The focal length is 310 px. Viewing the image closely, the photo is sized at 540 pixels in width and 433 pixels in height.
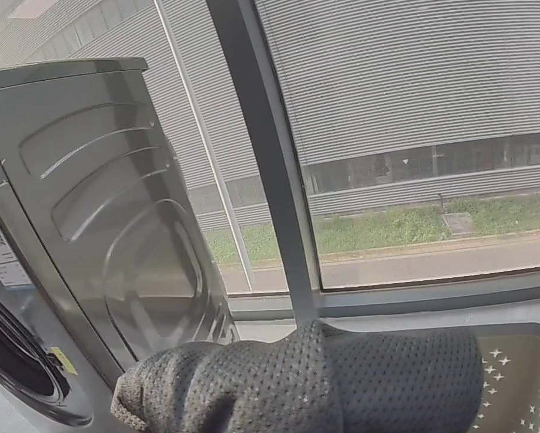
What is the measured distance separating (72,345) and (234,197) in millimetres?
655

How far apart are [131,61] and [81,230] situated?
34.8 centimetres

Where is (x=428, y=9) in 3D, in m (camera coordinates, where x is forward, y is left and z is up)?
(0.623, -0.387, 0.480)

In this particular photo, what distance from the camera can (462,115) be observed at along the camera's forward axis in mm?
721

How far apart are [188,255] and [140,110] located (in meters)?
0.290

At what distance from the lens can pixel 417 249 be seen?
901 mm

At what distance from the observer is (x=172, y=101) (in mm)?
802

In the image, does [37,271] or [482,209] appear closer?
[37,271]

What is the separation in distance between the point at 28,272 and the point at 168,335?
272 millimetres

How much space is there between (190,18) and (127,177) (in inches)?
20.40

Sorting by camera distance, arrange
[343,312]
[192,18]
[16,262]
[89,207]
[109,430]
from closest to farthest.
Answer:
[16,262]
[89,207]
[109,430]
[192,18]
[343,312]

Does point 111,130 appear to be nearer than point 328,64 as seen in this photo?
Yes

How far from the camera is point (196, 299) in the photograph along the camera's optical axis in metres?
0.582

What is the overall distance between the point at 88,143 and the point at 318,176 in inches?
24.60

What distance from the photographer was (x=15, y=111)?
25.6 centimetres

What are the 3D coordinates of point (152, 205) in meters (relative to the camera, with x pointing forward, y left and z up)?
(0.491, 0.196, 0.021)

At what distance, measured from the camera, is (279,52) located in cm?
73.8

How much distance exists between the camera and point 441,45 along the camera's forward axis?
657mm

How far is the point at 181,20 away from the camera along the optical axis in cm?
70.1

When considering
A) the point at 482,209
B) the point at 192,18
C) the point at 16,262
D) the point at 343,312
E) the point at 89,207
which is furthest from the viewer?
the point at 343,312

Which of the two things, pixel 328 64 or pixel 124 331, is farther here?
pixel 328 64

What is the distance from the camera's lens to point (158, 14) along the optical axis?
69.5 centimetres

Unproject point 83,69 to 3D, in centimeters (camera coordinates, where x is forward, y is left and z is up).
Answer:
(37.4, 26.1, 22.3)
